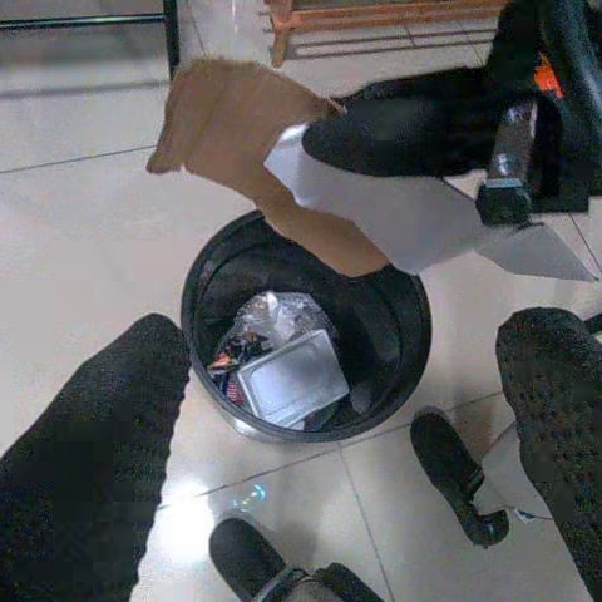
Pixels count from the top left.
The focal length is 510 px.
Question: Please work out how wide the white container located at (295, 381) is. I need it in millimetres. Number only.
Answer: 94

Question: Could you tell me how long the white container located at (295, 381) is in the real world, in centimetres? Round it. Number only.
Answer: 13

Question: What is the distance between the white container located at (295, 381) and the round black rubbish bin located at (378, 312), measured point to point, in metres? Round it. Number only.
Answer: 0.15

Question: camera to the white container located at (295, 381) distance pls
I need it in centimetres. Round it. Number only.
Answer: 68

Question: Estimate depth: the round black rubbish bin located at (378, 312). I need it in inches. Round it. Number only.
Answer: 24

